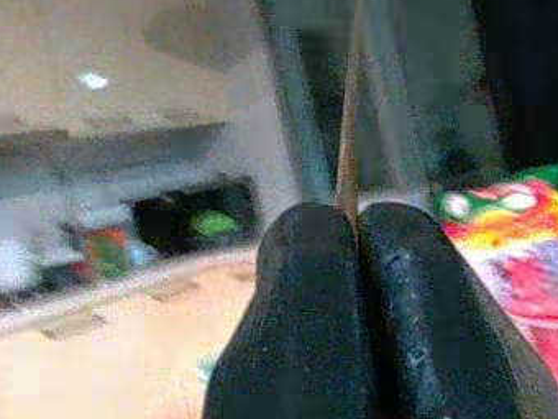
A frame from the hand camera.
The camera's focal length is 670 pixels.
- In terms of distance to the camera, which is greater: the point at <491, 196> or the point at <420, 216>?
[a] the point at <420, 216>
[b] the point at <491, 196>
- [b]
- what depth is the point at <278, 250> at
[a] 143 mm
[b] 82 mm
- [b]
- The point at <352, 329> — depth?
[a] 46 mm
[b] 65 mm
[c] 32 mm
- [b]
